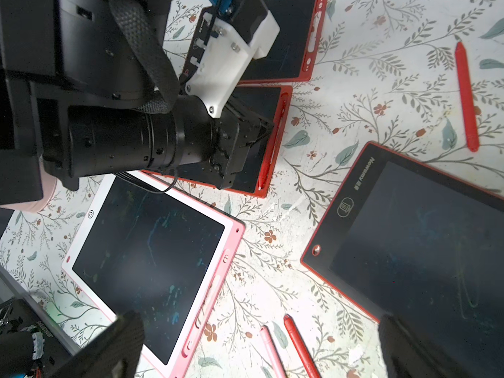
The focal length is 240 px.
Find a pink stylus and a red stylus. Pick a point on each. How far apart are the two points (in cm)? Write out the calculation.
Pink stylus: at (277, 366), depth ≈ 24.1 cm
Red stylus: at (461, 56), depth ≈ 25.2 cm
Difference in the image plane ≈ 34.8 cm
Depth difference = 25.2 - 24.1 = 1.1 cm
Distance = √(difference in the image plane² + depth difference²) = √(34.8² + 1.1²) = 34.8 cm
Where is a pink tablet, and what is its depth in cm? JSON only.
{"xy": [149, 258], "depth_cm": 33.3}
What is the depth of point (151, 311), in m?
0.310
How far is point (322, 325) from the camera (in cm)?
23.8
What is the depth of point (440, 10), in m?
0.273
